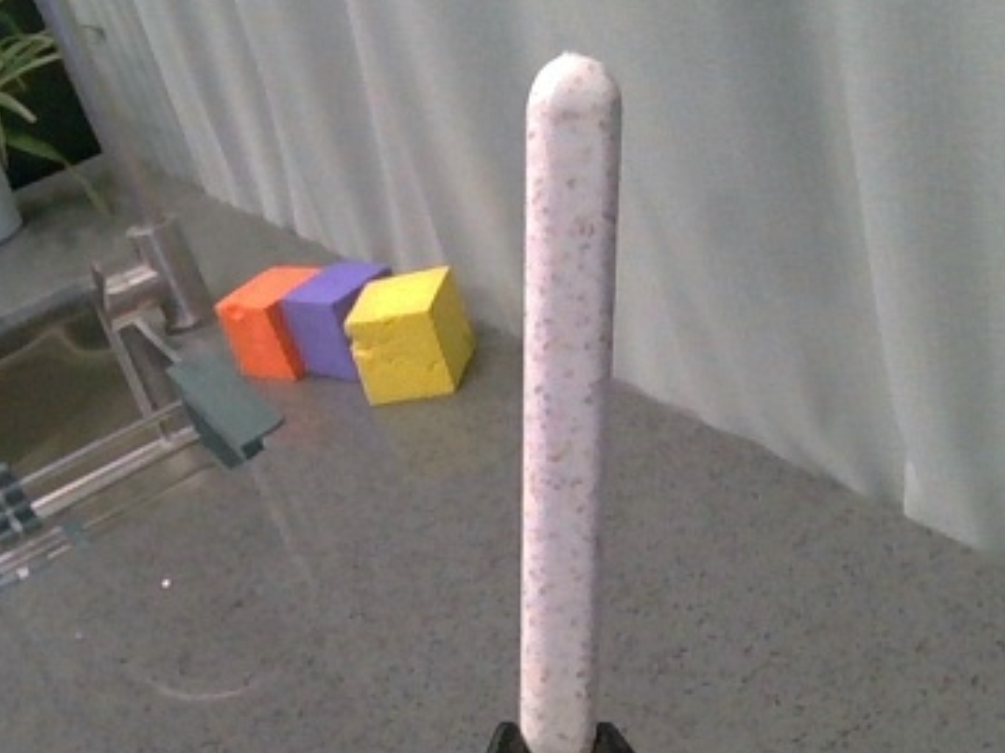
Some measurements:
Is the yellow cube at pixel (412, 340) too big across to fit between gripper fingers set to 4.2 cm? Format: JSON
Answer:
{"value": true}
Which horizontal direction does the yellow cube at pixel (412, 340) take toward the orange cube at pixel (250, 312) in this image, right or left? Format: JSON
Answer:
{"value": "left"}
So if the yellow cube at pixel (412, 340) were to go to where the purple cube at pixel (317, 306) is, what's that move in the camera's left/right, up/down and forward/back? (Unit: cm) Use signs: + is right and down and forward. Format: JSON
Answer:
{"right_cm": -6.2, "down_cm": -2.8, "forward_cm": 4.1}
